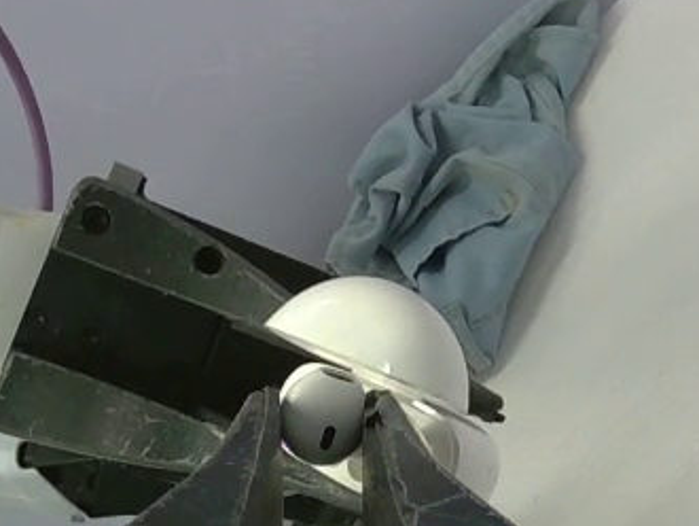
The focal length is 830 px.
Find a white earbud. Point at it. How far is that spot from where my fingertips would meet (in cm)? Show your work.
Where the fingertips would meet: pixel (326, 408), depth: about 14.9 cm
White earbud: pixel (320, 395), depth: about 13.3 cm
Ahead = object depth - fingertip depth = 13.3 - 14.9 = -1.6 cm
Right of the fingertips: about -0.1 cm
Down from the fingertips: about -0.4 cm
Distance = sqrt(ahead^2 + right^2 + down^2) = sqrt((-1.6)^2 + (-0.1)^2 + (-0.4)^2) = 1.7 cm
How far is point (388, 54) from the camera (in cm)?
69.6
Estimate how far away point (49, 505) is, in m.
0.371
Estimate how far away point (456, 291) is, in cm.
57.7
